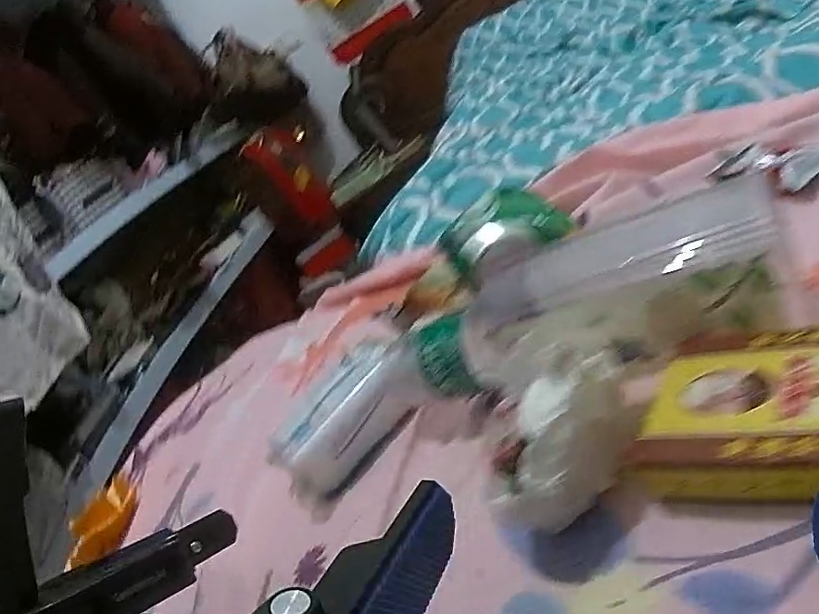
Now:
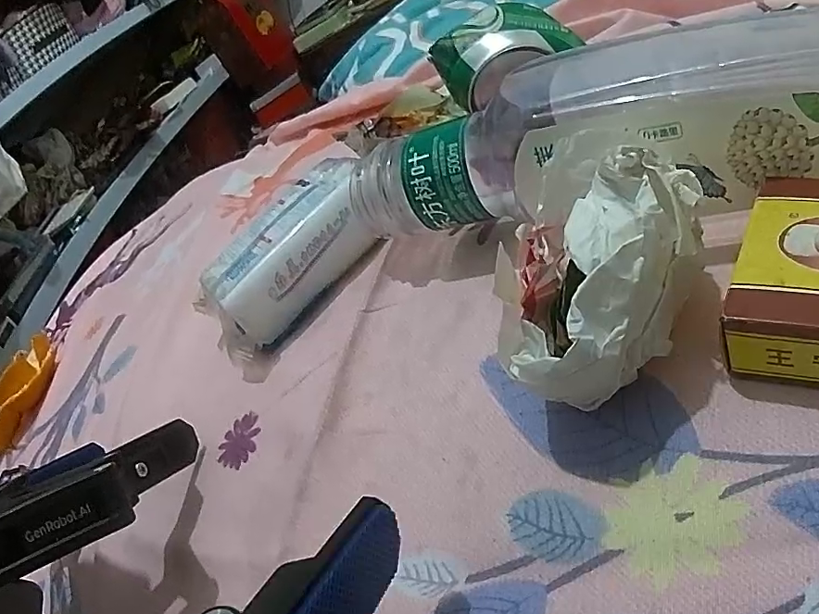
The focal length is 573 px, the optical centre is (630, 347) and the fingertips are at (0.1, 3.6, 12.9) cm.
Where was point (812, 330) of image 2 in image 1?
[698, 462]
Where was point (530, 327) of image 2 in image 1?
[499, 477]
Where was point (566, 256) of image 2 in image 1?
[522, 427]
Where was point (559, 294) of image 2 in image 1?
[517, 454]
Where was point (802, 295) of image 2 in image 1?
[686, 439]
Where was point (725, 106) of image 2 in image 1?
[642, 294]
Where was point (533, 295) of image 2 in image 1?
[502, 455]
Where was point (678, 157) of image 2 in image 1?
[612, 337]
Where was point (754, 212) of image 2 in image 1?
[668, 372]
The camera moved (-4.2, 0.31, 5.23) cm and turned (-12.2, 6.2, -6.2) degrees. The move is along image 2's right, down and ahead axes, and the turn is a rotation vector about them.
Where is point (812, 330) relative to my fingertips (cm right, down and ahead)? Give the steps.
In image 1: (698, 462)
Lens distortion: small
Corrected for the turn = (698, 462) rotated by (12.2, -6.2, 6.2) degrees = (629, 341)
Parallax in x = 629 - 812 = -183 px
Pixels from centre = 629 - 630 = -1 px
Depth = (focal length * move right - pixels from centre * move ahead) / parallax = (573 * (-4.2) - (-1) * 5.23) / (-183) = (-2406.6 - (-5.23)) / (-183) = -2401.37 / (-183) = 13.1 cm
Right of the camera = (x - centre x) * depth / focal length = (812 - 630) * 13.1 / 573 = 4.2 cm
Down from the camera = (y - centre y) * depth / focal length = (330 - 347) * 13.1 / 573 = -0.4 cm
From the fingertips = (right, down, depth) - fingertips = (4.2, -0.4, 13.1) - (0.1, 3.6, 12.9) = (4.1, -4.0, 0.2) cm
Would the fingertips close on that exact spot? no
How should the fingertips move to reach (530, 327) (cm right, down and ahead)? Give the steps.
In image 1: (499, 477)
Lens distortion: small
Corrected for the turn = (499, 477) rotated by (12.2, -6.2, 6.2) degrees = (429, 337)
Parallax in x = 429 - 530 = -101 px
Pixels from centre = 429 - 630 = -201 px
Depth = (focal length * move right - pixels from centre * move ahead) / parallax = (573 * (-4.2) - (-201) * 5.23) / (-101) = (-2406.6 - (-1051.23)) / (-101) = -1355.37 / (-101) = 13.4 cm
Right of the camera = (x - centre x) * depth / focal length = (530 - 630) * 13.4 / 573 = -2.3 cm
Down from the camera = (y - centre y) * depth / focal length = (327 - 347) * 13.4 / 573 = -0.5 cm
From the fingertips = (right, down, depth) - fingertips = (-2.3, -0.5, 13.4) - (0.1, 3.6, 12.9) = (-2.4, -4.1, 0.5) cm
Would the fingertips close on that exact spot? no
